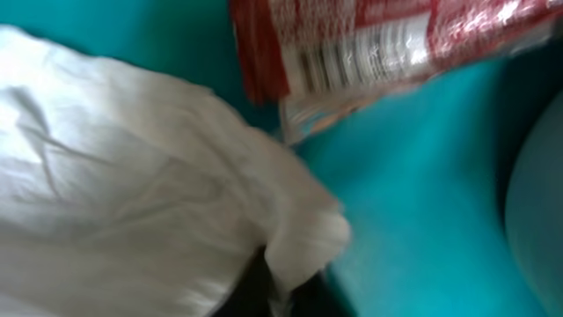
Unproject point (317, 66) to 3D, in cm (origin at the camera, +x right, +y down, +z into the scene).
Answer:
(1.0, -2.6, 8.0)

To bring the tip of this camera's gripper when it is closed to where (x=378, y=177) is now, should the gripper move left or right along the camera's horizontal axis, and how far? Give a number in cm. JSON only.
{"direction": "right", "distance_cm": 3.3}

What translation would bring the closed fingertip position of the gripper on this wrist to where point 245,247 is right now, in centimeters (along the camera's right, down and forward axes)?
(-1.3, -0.1, 1.0)

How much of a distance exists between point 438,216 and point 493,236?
0.91 inches

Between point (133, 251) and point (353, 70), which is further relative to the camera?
point (133, 251)

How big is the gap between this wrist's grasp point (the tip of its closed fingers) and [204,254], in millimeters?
32

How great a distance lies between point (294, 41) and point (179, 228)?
7.8cm

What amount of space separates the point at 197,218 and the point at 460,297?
10.6cm

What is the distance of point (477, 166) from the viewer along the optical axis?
3.68 inches

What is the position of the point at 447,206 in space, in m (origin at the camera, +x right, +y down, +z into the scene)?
(0.057, 0.016, 0.098)

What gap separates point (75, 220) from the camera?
0.105 metres

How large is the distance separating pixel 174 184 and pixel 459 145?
0.322 feet

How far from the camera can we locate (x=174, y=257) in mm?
109

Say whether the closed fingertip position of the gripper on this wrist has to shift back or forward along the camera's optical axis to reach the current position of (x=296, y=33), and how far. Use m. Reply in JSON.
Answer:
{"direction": "back", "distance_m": 0.019}

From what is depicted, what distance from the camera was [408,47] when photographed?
78 millimetres

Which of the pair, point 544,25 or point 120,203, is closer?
point 544,25

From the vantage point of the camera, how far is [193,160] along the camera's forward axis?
0.102 meters

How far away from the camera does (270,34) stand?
0.078 m

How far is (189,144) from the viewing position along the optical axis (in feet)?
0.328

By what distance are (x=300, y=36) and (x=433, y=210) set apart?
73 millimetres

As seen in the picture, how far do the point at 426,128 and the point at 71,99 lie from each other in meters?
0.118

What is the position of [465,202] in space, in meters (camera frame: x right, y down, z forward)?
(0.063, 0.015, 0.098)

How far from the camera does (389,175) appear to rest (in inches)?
3.75

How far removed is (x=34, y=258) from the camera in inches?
4.29
